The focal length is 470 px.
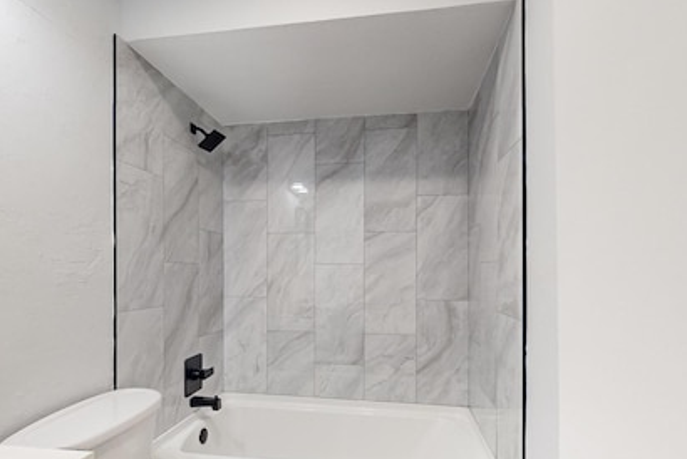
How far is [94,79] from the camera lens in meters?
1.66

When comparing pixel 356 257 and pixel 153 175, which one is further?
pixel 356 257

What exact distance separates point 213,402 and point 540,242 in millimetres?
1615

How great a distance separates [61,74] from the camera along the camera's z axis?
149 cm

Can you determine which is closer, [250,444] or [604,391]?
[604,391]

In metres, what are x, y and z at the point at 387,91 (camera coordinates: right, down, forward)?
(0.20, -0.68, 2.43)

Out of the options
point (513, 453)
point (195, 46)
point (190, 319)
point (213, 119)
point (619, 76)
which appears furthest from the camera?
point (213, 119)

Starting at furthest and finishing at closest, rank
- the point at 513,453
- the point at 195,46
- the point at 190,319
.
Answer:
the point at 190,319 > the point at 195,46 > the point at 513,453

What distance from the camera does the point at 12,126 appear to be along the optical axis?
1261 mm

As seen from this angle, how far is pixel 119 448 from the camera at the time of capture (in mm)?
1245

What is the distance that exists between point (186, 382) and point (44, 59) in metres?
1.53

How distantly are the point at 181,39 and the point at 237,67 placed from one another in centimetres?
30

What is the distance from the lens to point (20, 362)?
3.99 feet

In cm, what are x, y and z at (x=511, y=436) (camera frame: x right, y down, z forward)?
(57, 71, 161)

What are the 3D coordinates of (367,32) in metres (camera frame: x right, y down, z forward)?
(0.08, -0.72, 1.83)

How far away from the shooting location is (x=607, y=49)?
1.61ft

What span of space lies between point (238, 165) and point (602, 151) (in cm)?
255

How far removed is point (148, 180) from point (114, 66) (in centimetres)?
46

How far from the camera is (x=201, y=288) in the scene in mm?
2475

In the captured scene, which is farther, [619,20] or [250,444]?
[250,444]

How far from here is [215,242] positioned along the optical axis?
2694 mm

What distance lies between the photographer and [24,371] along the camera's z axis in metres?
1.22

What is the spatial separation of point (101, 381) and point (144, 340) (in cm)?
29
